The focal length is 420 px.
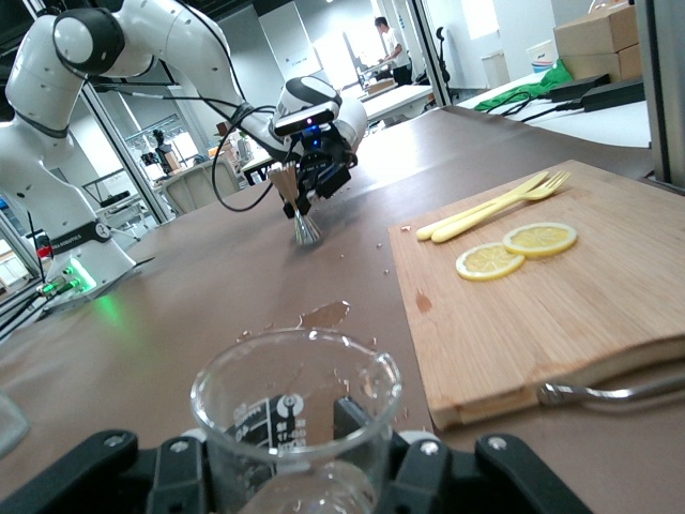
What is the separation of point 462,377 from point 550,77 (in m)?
1.013

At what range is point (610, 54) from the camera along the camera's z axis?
79.3 cm

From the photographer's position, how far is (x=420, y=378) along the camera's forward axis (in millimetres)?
289

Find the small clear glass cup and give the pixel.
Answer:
[291, 407]

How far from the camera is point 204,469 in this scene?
0.342 feet

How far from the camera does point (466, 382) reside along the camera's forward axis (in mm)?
244

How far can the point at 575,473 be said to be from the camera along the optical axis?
0.627 feet

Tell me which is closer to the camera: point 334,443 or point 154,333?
point 334,443

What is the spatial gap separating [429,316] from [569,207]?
18.8cm

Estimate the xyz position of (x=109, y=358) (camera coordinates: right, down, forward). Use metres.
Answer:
(-0.321, 0.135, 0.560)

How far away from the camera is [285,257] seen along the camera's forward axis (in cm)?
65.4

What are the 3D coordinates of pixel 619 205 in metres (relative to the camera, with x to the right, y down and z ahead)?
(0.238, -0.047, 0.357)

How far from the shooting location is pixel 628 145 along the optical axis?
51.8cm

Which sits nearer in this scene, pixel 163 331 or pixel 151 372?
pixel 151 372

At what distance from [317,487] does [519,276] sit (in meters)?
0.261

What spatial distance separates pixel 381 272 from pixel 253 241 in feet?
1.395

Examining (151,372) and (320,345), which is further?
(151,372)

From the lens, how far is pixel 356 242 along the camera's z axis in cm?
58.6
